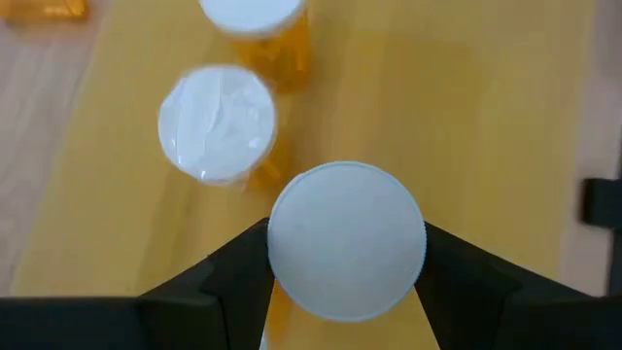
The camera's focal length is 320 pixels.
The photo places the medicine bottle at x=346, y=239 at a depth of 8.9 cm.
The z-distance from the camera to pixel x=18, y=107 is 20.1 cm.
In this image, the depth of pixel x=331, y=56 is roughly 19.1 cm.
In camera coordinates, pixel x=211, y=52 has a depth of 19.7 cm.
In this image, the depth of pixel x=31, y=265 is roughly 18.7 cm.
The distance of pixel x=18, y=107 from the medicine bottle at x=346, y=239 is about 23.7 cm.
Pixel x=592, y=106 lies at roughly 17.8 cm from the camera.
